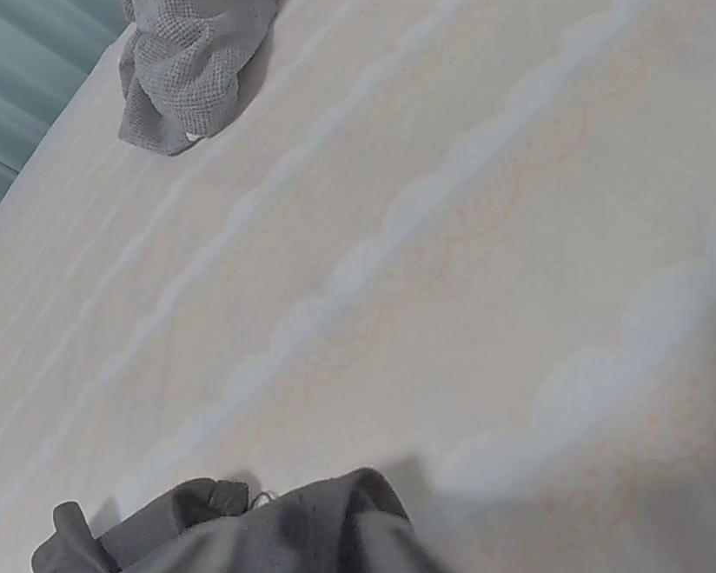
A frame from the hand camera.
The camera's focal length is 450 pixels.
Out of the spot at pixel column 438, row 471 and the spot at pixel column 269, row 316, closest to the camera is the spot at pixel column 438, row 471.
In terms of distance to the camera, between the spot at pixel column 613, row 478 and the spot at pixel column 57, row 68 the larger belongs to the spot at pixel column 57, row 68.
The spot at pixel column 494, row 369 has a depth from the camera of 11.0 cm.
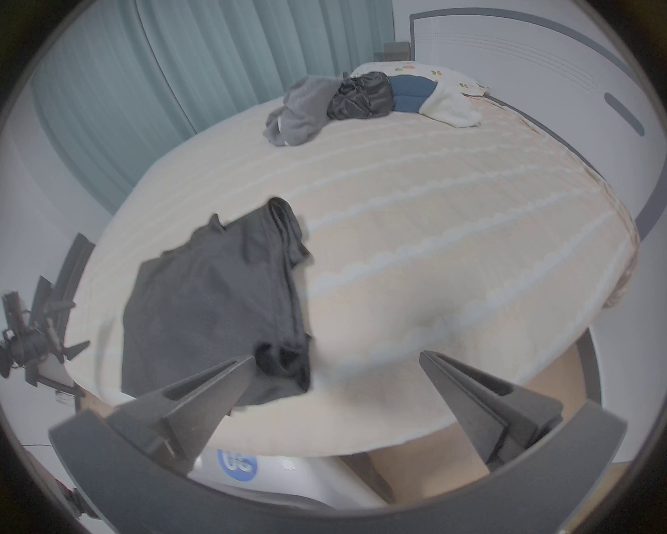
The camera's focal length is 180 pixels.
Out of the spot at pixel column 188, row 287 and the spot at pixel column 417, row 358, closest to the camera is the spot at pixel column 417, row 358.
In terms of distance to the camera, between the spot at pixel column 483, row 216 and the spot at pixel column 256, row 172 the larger belongs to the spot at pixel column 256, row 172.
The spot at pixel column 393, row 332 has a depth from the camera of 13.5 cm.
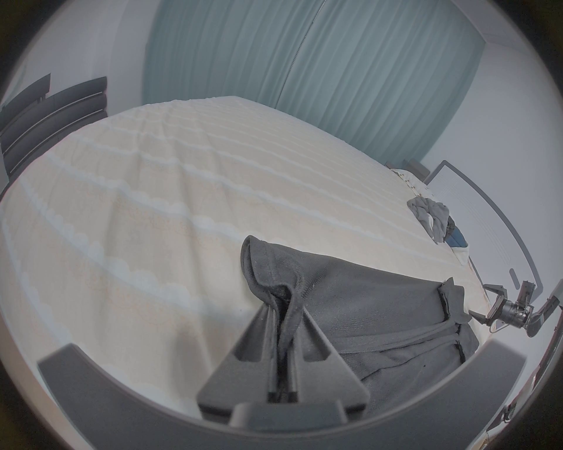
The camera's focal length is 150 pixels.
Out of the spot at pixel column 296, row 167 and the spot at pixel column 376, row 115, closest to the camera is the spot at pixel column 296, row 167.
In terms of distance to the camera, between the spot at pixel column 240, row 255 and the spot at pixel column 307, row 193 the larger belongs to the spot at pixel column 307, row 193.
The spot at pixel column 408, row 308 has a depth from the camera of 15.7 cm.
